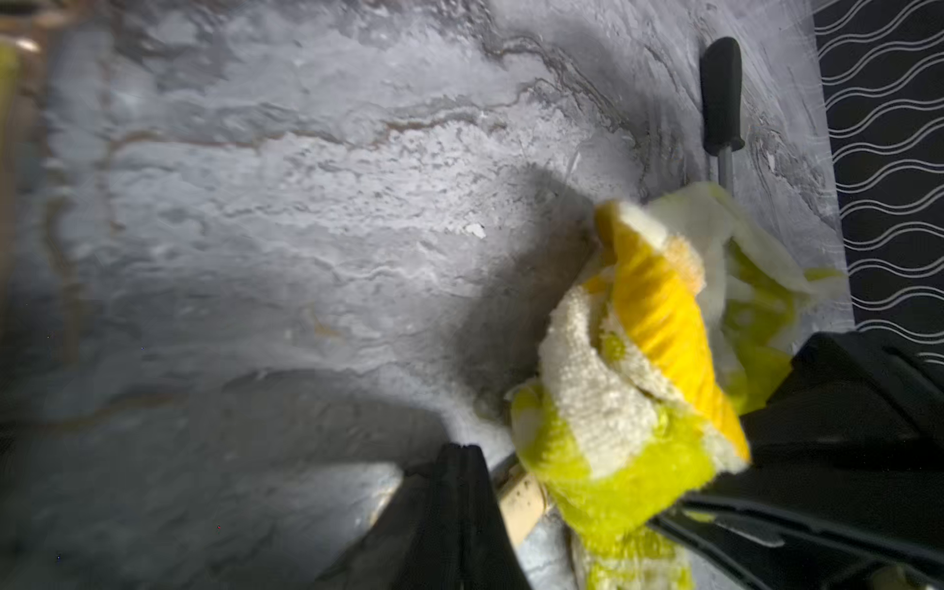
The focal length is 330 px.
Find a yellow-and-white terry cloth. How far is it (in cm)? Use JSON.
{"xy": [627, 427], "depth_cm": 7.9}
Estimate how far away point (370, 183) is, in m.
0.088
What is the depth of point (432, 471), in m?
0.090
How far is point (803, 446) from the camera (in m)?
0.094
